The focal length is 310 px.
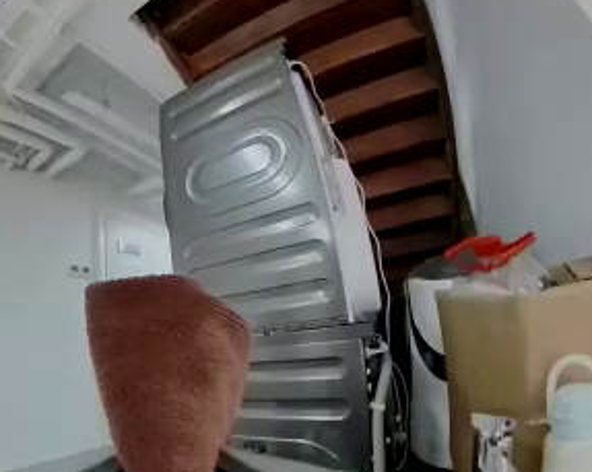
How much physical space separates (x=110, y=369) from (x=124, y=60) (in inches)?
75.58

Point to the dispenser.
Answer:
(574, 456)

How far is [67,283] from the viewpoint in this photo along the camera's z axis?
71.96 inches

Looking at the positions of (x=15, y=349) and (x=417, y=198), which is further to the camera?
(x=417, y=198)

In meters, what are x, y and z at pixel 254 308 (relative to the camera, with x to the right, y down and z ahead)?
(-0.098, 0.180, 0.776)

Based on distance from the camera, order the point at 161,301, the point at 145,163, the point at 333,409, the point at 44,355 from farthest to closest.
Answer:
the point at 145,163
the point at 44,355
the point at 333,409
the point at 161,301

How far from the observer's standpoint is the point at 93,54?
1537 mm

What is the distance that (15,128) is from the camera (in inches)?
55.64

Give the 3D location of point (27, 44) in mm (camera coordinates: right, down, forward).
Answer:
(-1171, -1036, 1059)

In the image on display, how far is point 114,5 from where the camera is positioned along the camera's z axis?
3.805ft

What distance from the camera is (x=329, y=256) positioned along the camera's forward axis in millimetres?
760

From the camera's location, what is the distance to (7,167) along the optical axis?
5.136 ft

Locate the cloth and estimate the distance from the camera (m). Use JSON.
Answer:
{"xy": [161, 394], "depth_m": 0.075}

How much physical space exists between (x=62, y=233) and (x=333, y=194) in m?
2.104

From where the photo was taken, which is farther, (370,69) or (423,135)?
(423,135)

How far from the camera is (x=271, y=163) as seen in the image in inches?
33.73

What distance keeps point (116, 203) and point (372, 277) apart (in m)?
2.582

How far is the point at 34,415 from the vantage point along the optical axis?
1268 mm

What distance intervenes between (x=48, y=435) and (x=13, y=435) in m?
0.267
